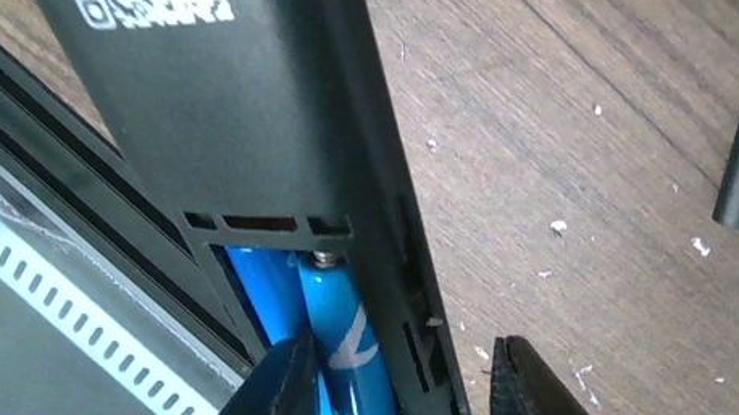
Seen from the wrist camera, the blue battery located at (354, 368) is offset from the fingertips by 1.1 cm to the left.
